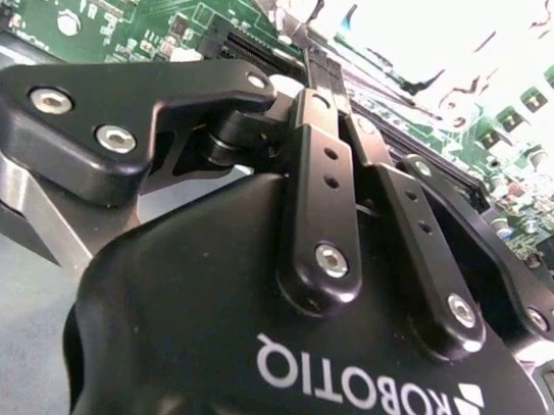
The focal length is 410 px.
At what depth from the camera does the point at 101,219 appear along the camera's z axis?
0.069 m

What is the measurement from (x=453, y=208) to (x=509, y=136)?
0.088 metres

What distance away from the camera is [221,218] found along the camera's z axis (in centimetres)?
7.0

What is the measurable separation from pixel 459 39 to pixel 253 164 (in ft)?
0.280

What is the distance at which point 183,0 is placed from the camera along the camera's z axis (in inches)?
5.40

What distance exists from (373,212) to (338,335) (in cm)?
3.8

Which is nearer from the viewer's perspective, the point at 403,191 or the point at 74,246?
the point at 74,246

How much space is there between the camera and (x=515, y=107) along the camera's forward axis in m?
0.163

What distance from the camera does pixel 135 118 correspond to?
75 millimetres

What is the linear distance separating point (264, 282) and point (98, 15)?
0.412 feet

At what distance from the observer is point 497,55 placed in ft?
0.470

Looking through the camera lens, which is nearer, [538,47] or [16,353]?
[16,353]

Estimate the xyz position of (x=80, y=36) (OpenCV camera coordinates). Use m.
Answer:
(-0.071, -0.062, 0.146)

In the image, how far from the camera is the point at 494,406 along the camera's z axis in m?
0.063

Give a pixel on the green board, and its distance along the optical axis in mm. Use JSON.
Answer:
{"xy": [128, 5], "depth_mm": 138}

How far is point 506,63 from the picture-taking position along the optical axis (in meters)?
0.146

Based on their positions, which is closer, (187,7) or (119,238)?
(119,238)

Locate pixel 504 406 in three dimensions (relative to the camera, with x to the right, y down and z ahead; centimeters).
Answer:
(3.6, 3.2, 6.4)
